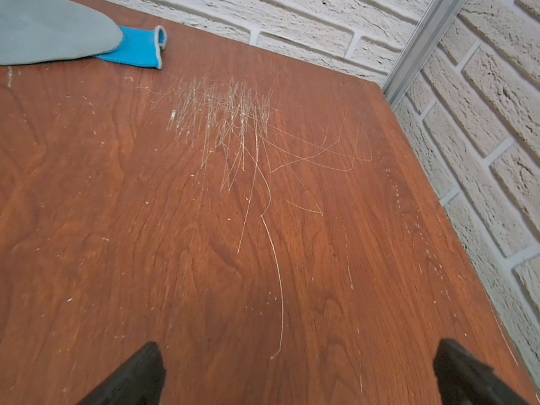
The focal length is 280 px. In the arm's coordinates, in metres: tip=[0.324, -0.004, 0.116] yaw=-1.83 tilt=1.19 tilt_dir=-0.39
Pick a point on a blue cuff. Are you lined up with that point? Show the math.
Blue cuff: pixel (136, 47)
Spot straight below the gripper: (240, 398)
Gap right in the image ≈ -0.170 m
Gap up in the image ≈ 0.323 m
Image right, in the arm's axes = (cos(yaw), sin(yaw)) = (cos(-1.83), sin(-1.83)) = (-0.256, -0.967)
Image up, in the arm's axes = (-sin(yaw), cos(yaw)) = (0.967, -0.256)
Move = gap right × image right + gap up × image up = -0.170 × (-0.256, -0.967) + 0.323 × (0.967, -0.256) = (0.356, 0.082) m
Target = tip + move = (0.324, -0.004) + (0.356, 0.082) = (0.680, 0.078) m
Length of the move = √(0.356² + 0.082²) = 0.365 m
Lined up (within 0.02 m)? 0.365 ≥ 0.02, so no
